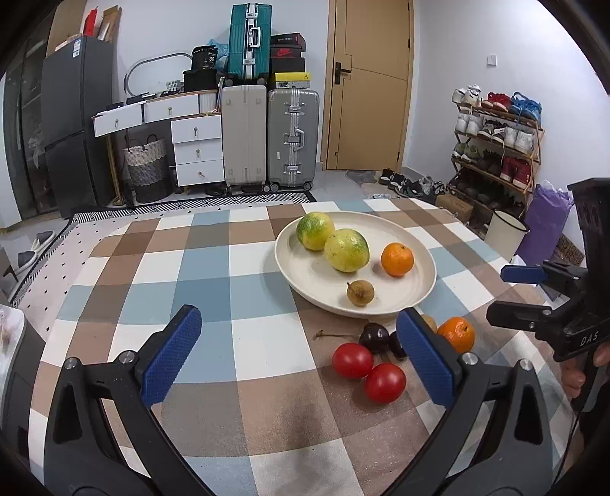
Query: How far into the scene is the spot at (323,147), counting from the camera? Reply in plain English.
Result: About 257 cm.
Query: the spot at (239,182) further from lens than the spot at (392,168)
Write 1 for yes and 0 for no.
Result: 0
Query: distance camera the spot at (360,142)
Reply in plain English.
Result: That's 262 cm.
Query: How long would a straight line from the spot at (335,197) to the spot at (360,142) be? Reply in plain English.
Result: It comes to 105 cm.
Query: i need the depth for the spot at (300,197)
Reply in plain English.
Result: Somewhere near 202 cm.
